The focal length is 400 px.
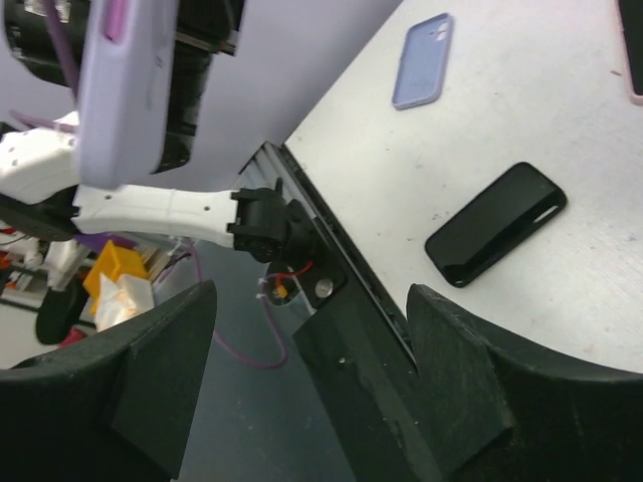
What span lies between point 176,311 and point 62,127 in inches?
13.52

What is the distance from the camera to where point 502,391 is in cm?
7.3

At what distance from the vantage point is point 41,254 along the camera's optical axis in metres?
1.266

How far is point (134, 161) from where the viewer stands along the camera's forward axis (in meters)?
0.127

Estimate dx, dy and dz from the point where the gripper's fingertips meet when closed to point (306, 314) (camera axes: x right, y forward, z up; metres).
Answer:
(-0.015, 0.435, -0.092)

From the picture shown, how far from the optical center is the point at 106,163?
0.115 metres

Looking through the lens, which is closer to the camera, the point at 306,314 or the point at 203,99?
the point at 306,314

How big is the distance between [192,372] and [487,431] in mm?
82

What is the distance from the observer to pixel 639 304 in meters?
0.336

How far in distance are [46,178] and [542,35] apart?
1.916 ft

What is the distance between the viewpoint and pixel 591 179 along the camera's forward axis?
0.392 meters

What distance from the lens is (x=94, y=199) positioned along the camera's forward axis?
47.6 cm

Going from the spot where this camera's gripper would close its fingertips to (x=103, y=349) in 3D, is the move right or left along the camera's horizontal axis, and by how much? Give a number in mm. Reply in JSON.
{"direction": "left", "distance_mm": 41}

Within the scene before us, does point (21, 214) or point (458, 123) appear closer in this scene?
point (21, 214)

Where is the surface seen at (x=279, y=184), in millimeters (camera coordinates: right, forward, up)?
(-71, 714, 100)

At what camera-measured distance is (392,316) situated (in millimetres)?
493

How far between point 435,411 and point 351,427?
0.406 meters

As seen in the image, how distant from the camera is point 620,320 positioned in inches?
13.42

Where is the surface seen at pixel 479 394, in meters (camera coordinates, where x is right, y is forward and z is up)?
(0.034, 0.083, -0.033)

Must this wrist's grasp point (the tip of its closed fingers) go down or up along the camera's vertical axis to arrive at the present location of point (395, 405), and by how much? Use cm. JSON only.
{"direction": "down", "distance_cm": 17.0}

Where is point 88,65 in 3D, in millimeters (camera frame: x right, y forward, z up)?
(-63, 107, 47)

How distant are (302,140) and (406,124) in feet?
0.729

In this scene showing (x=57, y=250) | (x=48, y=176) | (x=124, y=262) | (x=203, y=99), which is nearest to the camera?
(x=48, y=176)

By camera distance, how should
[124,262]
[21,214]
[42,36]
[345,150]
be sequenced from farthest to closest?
[124,262], [345,150], [21,214], [42,36]

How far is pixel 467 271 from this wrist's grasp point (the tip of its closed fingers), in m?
0.332

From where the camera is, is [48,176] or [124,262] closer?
[48,176]

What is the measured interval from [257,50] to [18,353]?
2.408 metres
